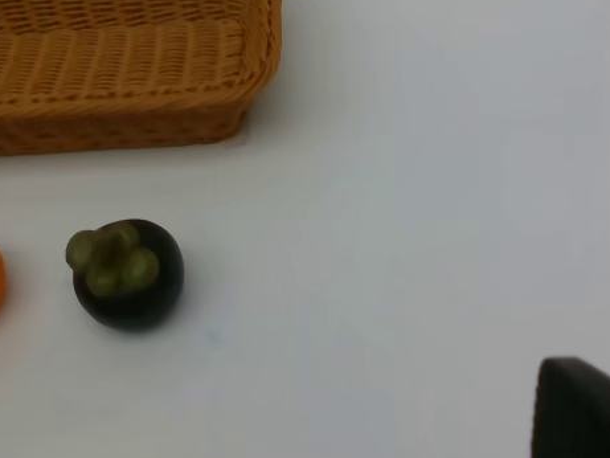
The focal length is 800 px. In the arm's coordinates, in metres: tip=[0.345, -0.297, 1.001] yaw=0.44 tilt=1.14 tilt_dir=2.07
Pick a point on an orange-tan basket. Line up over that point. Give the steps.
Orange-tan basket: pixel (66, 111)
Spot straight below the gripper: below the image
Offset right in the image ≈ -0.118 m
Offset up in the image ≈ 0.320 m
Image right, in the arm's axes = (cos(yaw), sin(yaw)) = (cos(0.44), sin(0.44)) = (0.905, 0.426)
Image up, in the arm's axes = (-sin(yaw), cos(yaw)) = (-0.426, 0.905)
Move = offset right × image right + offset up × image up = -0.118 × (0.905, 0.426) + 0.320 × (-0.426, 0.905) = (-0.243, 0.239) m
Goal = tip + move = (0.345, -0.297) + (-0.243, 0.239) = (0.102, -0.058) m
Distance to move = √((-0.243)² + 0.239²) = 0.341 m
Already lined up (within 0.02 m)? 0.341 ≥ 0.02, so no
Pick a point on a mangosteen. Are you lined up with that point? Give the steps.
Mangosteen: pixel (127, 272)
Spot straight below the gripper: below the image
Offset right in the image ≈ -0.073 m
Offset up in the image ≈ 0.197 m
Image right, in the arm's axes = (cos(yaw), sin(yaw)) = (cos(0.44), sin(0.44)) = (0.905, 0.426)
Image up, in the arm's axes = (-sin(yaw), cos(yaw)) = (-0.426, 0.905)
Move = offset right × image right + offset up × image up = -0.073 × (0.905, 0.426) + 0.197 × (-0.426, 0.905) = (-0.150, 0.147) m
Goal = tip + move = (0.345, -0.297) + (-0.150, 0.147) = (0.195, -0.150) m
Distance to move = √((-0.150)² + 0.147²) = 0.210 m
Lined up (within 0.02 m)? 0.210 ≥ 0.02, so no
